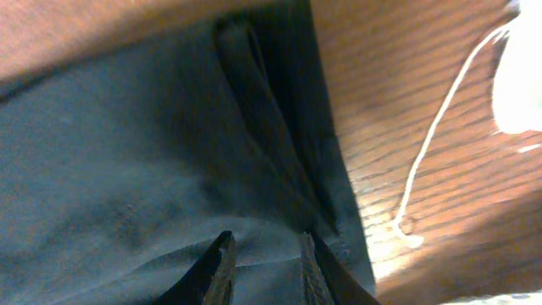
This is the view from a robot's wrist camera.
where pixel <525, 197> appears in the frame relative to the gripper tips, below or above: above
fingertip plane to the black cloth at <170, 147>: 2.6 centimeters
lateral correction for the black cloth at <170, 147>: left
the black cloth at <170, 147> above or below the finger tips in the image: above
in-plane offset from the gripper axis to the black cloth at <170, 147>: left by 3.8 centimeters; up by 2.8 centimeters
